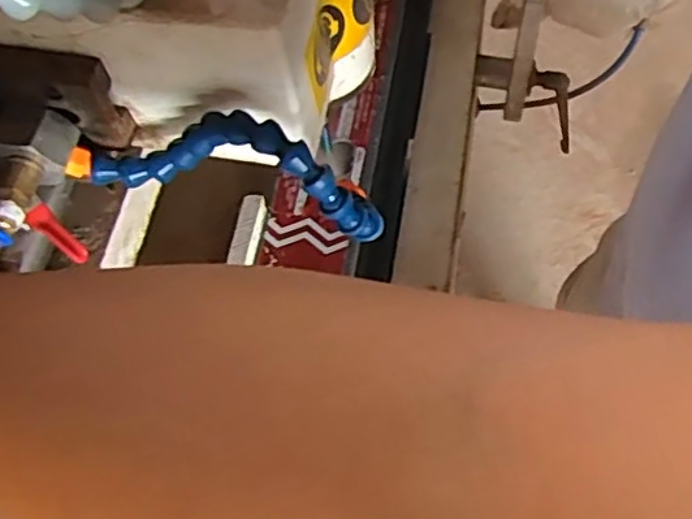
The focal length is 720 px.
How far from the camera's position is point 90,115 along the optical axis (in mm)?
347

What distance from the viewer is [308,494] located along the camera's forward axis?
146 mm

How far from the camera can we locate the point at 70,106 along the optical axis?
1.131 ft

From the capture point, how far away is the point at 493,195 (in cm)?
150.7

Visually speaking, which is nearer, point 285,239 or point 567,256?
point 285,239

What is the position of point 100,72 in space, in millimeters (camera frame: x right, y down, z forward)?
(-106, -82, 333)

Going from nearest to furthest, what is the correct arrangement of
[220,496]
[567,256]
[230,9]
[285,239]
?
[220,496]
[230,9]
[285,239]
[567,256]

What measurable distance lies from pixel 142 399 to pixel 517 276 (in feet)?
4.400

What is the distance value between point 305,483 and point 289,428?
0.040ft

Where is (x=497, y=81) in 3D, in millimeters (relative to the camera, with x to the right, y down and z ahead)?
(167, -196, 782)

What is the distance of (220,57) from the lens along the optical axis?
31.7 cm

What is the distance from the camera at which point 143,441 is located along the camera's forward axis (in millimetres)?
157

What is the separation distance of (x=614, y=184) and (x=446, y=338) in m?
1.450

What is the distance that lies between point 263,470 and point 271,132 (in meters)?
0.199

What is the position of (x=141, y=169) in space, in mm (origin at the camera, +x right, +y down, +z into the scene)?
(-98, -43, 365)

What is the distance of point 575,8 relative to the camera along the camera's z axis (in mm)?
721

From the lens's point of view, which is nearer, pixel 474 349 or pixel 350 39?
pixel 474 349

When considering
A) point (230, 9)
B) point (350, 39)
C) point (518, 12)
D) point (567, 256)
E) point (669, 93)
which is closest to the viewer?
point (230, 9)

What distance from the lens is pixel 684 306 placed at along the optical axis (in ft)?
0.841

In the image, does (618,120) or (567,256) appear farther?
(618,120)

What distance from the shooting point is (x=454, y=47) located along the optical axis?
2.464 ft

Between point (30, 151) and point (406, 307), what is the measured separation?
0.750 ft

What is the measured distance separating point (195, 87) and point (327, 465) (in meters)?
0.235
